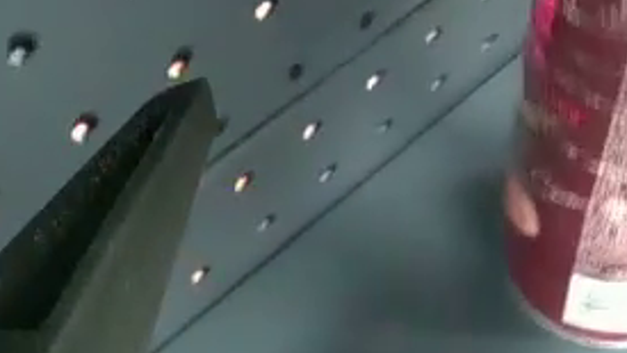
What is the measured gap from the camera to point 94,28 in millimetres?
157

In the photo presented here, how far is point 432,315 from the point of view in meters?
0.22

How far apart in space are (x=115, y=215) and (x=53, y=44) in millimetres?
67

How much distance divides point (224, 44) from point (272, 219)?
0.229ft

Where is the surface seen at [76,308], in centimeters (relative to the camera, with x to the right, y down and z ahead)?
(-2.5, 1.4, 8.7)

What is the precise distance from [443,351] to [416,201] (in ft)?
0.17

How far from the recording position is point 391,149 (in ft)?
0.82

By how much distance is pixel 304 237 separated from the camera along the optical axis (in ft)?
0.80

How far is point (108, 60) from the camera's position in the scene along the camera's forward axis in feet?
0.54

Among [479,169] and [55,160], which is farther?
[479,169]

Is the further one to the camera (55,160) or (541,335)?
(541,335)

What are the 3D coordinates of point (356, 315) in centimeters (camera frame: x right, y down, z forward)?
(1.4, 4.2, 22.6)

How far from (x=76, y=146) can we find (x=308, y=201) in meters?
0.08

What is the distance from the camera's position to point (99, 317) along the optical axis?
9.2 centimetres

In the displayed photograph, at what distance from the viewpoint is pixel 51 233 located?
0.320 ft

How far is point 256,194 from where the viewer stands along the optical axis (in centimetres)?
22.1

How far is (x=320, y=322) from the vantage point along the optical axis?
227 millimetres

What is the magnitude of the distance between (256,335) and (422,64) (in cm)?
9.7

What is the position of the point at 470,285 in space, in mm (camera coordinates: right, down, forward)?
(48, 33, 224)

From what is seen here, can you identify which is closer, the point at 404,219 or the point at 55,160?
the point at 55,160
